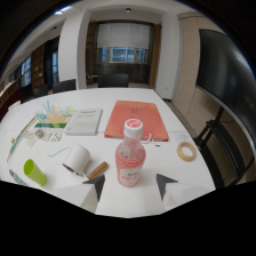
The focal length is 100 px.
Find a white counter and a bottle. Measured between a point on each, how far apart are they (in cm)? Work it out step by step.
White counter: pixel (172, 154), depth ≈ 38.2 cm
Bottle: pixel (129, 156), depth ≈ 17.5 cm
Offset in the image plane ≈ 19.1 cm
Depth offset = 38.2 - 17.5 = 20.7 cm
Straight-line distance = sqrt(offset in the image plane^2 + depth offset^2) = sqrt(19.1^2 + 20.7^2) = 28.2 cm
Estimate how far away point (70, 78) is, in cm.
205.7
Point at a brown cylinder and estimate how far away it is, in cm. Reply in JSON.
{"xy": [97, 169], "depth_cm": 29.0}
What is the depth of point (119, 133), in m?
0.442
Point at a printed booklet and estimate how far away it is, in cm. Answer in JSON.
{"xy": [83, 121], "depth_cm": 49.9}
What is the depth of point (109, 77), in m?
1.370
